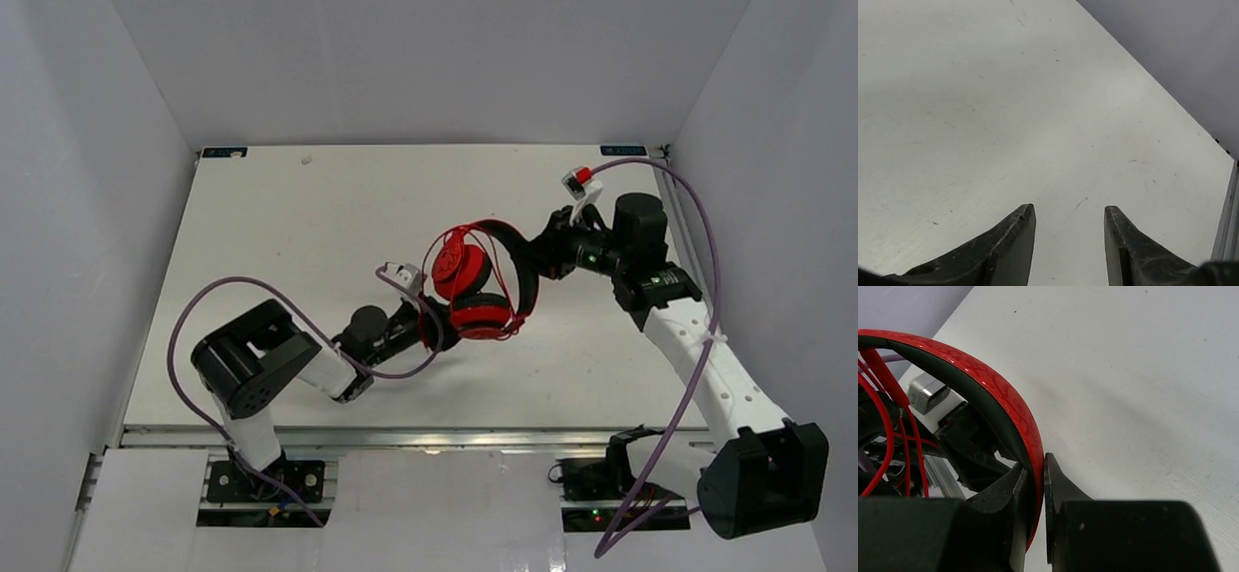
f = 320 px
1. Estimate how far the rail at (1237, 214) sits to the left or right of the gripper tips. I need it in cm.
Right by 24.0cm.
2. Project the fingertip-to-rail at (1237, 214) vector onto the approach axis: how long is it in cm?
~17.9cm.
